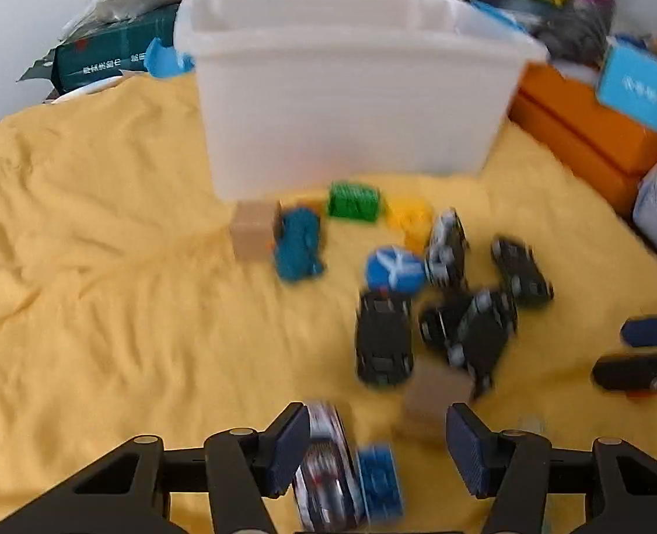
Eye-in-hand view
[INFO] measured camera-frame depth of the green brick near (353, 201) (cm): 30.3
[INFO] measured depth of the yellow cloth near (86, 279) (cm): 24.7
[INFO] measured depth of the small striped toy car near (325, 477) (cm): 16.6
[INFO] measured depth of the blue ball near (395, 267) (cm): 26.6
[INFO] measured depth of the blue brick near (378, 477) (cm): 16.2
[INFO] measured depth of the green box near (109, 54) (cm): 49.7
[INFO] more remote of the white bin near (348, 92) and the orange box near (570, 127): orange box
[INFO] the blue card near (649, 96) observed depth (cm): 29.2
